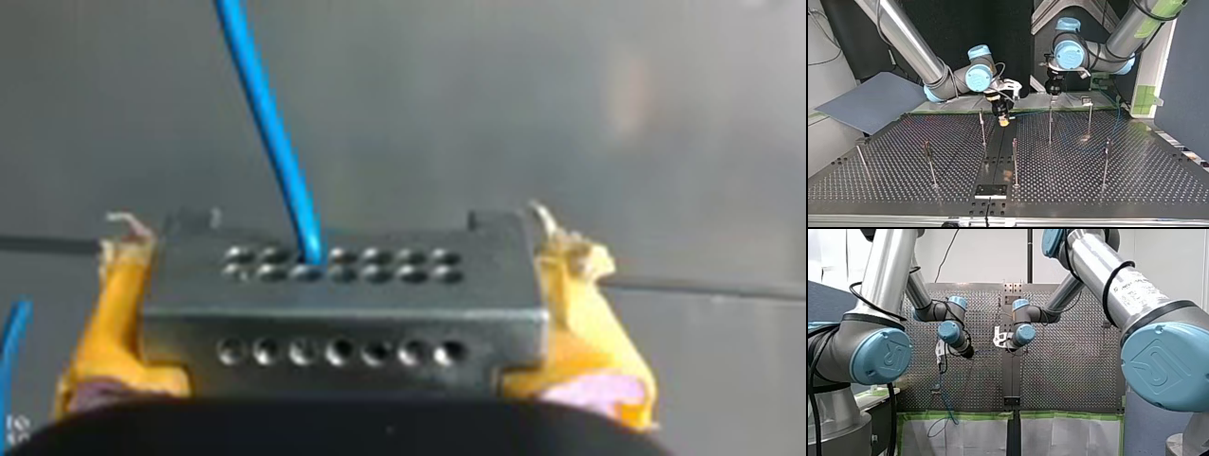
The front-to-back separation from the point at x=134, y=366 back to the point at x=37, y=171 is 6.9 inches.
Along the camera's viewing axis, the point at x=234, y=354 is 4.6 inches out.
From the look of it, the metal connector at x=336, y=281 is 4.7 inches from the camera.
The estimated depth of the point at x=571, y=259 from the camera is 5.2 inches.
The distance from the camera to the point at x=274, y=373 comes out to 4.7 inches.
